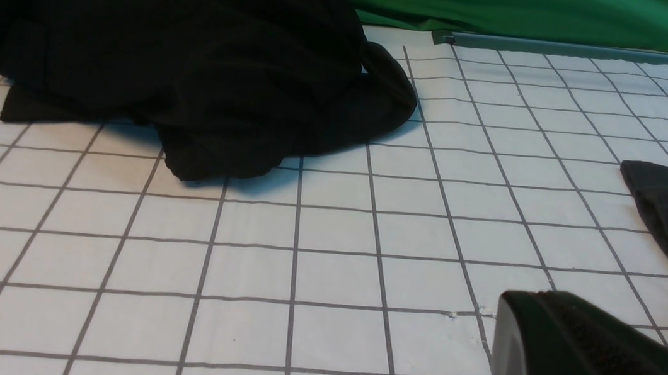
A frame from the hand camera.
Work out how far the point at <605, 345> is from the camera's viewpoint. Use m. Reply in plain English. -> Approximately 0.094 m.
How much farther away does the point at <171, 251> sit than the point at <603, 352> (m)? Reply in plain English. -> Close to 0.211 m.
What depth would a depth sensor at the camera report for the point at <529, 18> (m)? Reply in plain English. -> Close to 0.602 m.
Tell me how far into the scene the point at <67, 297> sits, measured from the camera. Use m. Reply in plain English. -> 0.271 m or so.
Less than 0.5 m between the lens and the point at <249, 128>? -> Yes
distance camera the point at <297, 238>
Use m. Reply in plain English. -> Estimated at 0.323 m.
